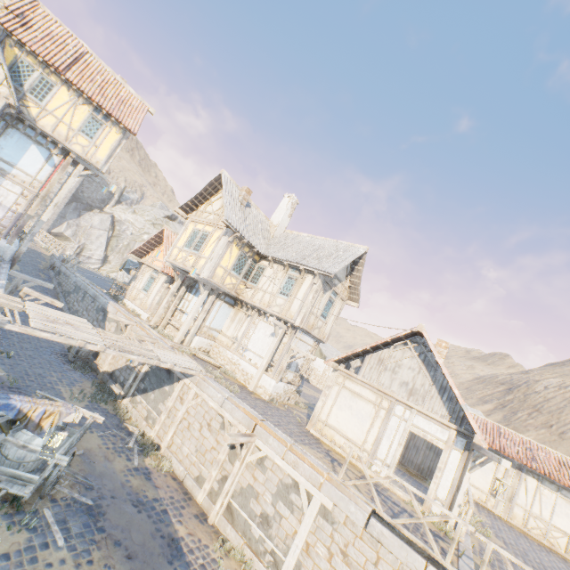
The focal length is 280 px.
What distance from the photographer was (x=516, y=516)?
14.9 meters

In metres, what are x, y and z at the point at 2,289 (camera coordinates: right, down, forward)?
(-10.03, 0.17, 10.11)

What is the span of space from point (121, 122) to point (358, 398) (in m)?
19.9

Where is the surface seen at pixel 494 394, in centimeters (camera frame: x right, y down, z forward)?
(4558, 2371, 6194)

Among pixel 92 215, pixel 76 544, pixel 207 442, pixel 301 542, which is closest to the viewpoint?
pixel 76 544

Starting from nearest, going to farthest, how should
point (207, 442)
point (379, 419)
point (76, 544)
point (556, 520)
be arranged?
point (76, 544), point (207, 442), point (379, 419), point (556, 520)

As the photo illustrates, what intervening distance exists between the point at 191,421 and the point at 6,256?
1379 cm

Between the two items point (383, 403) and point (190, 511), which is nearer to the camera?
point (190, 511)

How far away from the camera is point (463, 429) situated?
10.0 metres

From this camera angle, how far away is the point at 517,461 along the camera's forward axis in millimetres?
15664

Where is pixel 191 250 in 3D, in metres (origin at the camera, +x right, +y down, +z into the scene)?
(-5.33, -1.96, 16.33)

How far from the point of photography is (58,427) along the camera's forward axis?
6.16 metres

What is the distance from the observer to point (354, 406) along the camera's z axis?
40.0 ft

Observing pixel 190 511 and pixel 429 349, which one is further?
pixel 429 349

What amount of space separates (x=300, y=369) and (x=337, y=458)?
19.8 feet

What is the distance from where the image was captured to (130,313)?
1880 centimetres

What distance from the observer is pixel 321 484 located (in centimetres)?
835

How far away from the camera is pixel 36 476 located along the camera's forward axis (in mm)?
6688

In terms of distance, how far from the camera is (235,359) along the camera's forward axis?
1611cm

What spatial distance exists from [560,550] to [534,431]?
41454mm

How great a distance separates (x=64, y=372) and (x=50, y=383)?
1.65 metres

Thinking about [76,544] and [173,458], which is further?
[173,458]

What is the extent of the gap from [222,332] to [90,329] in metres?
8.28
